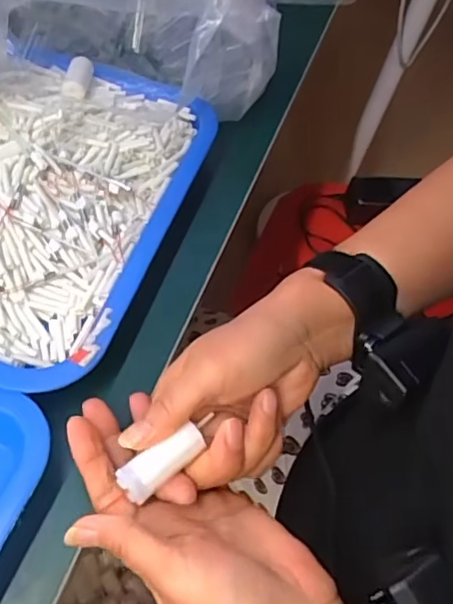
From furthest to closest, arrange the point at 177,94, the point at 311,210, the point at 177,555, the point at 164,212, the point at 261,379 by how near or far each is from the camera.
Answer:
1. the point at 311,210
2. the point at 177,94
3. the point at 164,212
4. the point at 261,379
5. the point at 177,555

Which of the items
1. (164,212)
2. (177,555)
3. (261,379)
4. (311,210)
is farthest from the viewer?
(311,210)

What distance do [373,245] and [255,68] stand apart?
0.21 metres

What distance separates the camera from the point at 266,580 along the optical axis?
270 millimetres

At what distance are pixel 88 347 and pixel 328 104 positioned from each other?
1.18m

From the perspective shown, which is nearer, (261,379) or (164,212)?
(261,379)

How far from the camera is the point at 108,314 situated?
1.189ft

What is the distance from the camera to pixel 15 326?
14.83 inches

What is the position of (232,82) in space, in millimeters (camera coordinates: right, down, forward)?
(6, -197, 506)

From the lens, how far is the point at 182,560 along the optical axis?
0.868 ft

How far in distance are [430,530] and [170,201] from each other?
0.27 metres

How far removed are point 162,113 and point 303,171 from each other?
1095 millimetres

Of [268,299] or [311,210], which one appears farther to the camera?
[311,210]

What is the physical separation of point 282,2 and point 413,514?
21.48 inches

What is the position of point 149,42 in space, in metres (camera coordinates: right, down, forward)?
(-0.071, -0.238, 0.511)

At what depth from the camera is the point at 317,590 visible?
0.28 meters

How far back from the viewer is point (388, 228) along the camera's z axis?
0.38 m

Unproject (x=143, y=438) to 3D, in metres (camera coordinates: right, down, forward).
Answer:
(-0.044, 0.071, 0.305)

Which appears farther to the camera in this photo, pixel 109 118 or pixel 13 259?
pixel 109 118

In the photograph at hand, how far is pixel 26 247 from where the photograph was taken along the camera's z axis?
0.40 meters

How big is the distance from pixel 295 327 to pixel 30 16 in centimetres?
35.9

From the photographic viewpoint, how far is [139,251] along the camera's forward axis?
1.330 ft

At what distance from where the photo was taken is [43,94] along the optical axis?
468 millimetres
